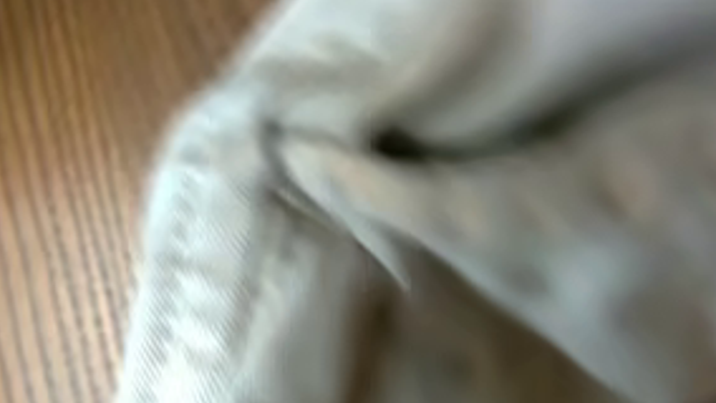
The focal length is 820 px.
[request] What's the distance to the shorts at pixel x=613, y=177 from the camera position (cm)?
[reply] 19.1
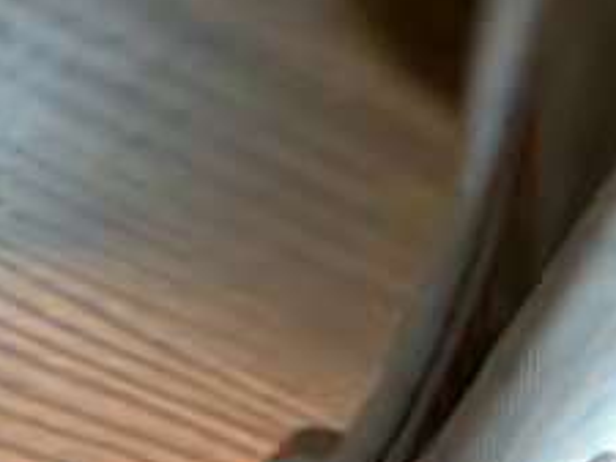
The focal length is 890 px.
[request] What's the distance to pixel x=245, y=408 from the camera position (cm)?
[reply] 19.3
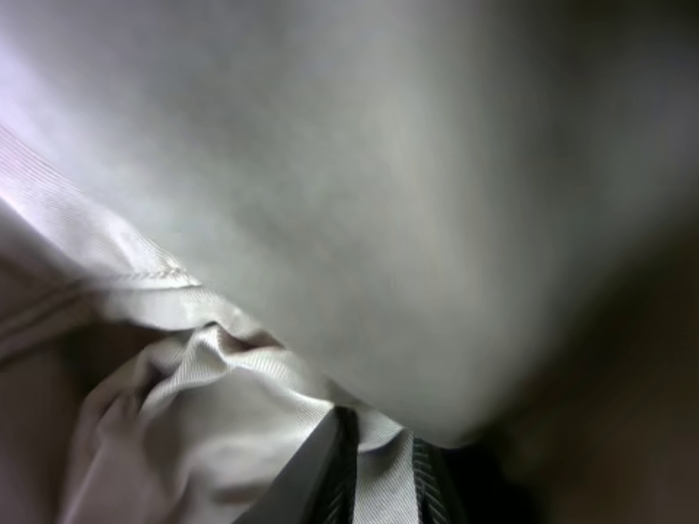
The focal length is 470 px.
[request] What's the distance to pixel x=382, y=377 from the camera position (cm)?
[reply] 9.6
